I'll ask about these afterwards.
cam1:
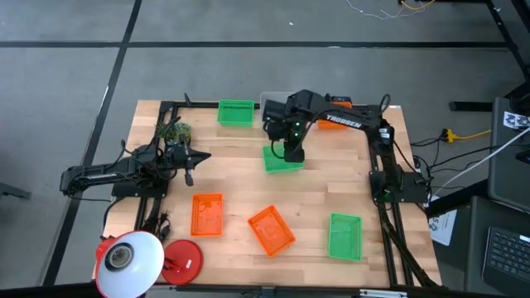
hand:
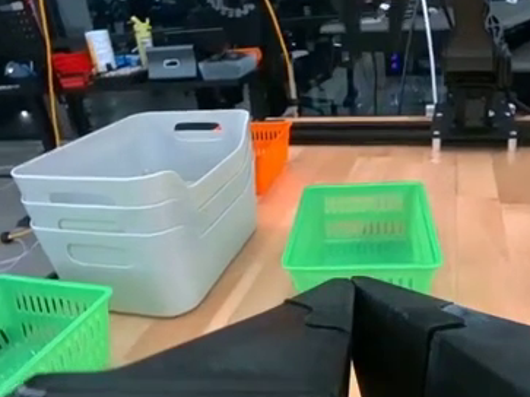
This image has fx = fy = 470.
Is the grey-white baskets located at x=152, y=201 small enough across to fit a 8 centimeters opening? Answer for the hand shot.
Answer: nope
